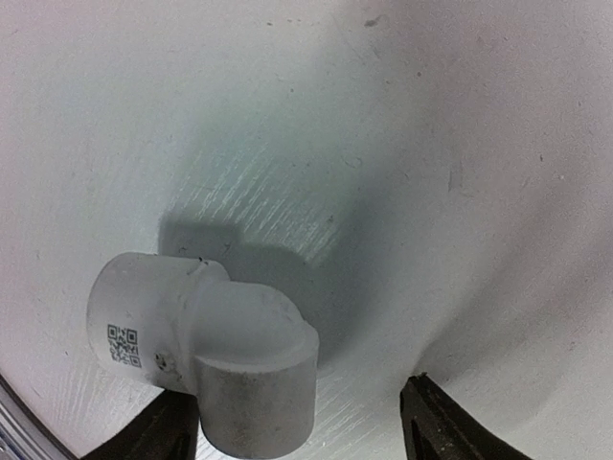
Right now, the white elbow fitting near 175,326 is 48mm from the gripper tips.
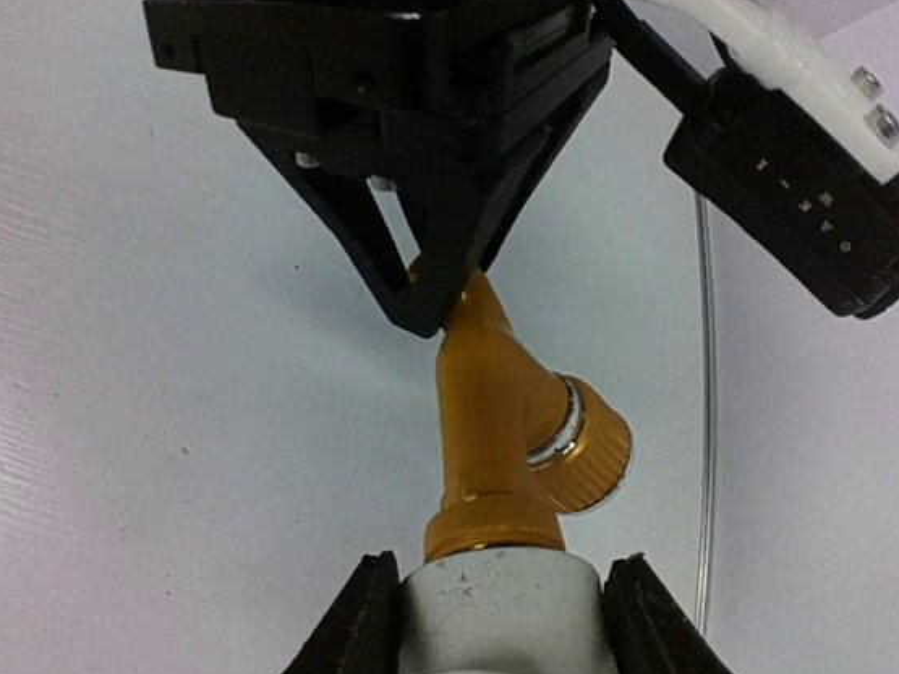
Right now, the white fitting near 511,611 is 18mm from the gripper tips.
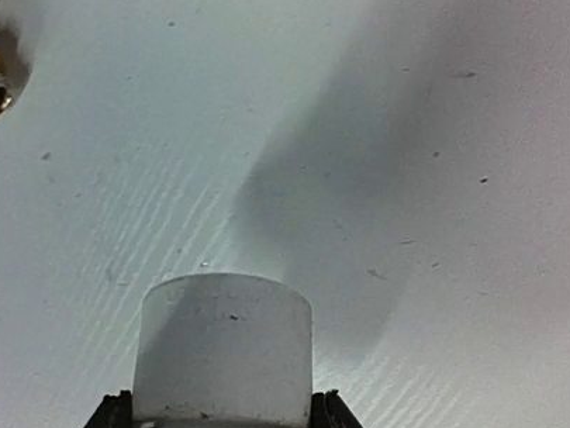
Right now, the white pipe fitting near 221,393 is 20mm from the gripper tips.
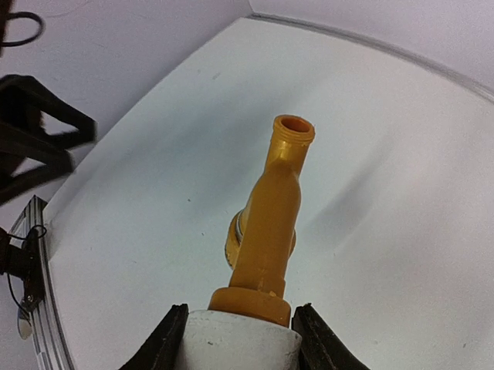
Right now, the white fitting near 221,341 is 32mm from the gripper tips.
